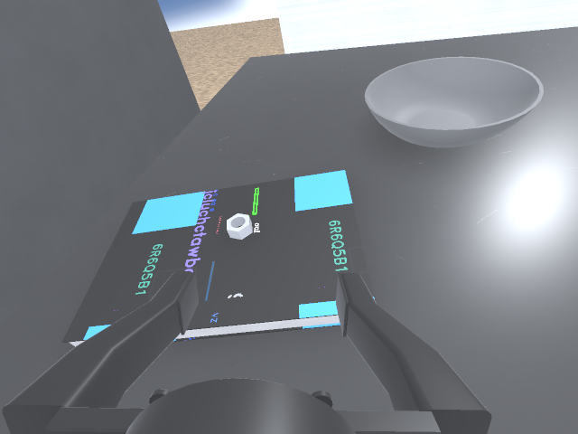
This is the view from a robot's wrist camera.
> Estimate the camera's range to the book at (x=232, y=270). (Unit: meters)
It's roughly 0.245 m from the lens.
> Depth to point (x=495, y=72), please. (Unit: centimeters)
The depth is 34.9 cm.
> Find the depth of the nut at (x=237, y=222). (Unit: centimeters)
27.6 cm, roughly.
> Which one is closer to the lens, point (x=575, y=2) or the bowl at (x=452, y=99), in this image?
The closer one is the bowl at (x=452, y=99).
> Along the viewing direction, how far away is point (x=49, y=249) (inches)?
That's 18.5 in.
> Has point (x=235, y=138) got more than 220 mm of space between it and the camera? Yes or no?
yes
